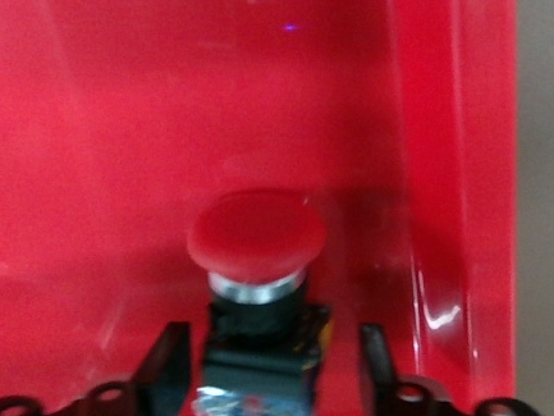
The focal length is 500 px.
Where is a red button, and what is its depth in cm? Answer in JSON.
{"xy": [255, 238], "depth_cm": 14.5}
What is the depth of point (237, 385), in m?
0.146
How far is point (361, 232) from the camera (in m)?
0.162
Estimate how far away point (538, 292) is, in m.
0.173
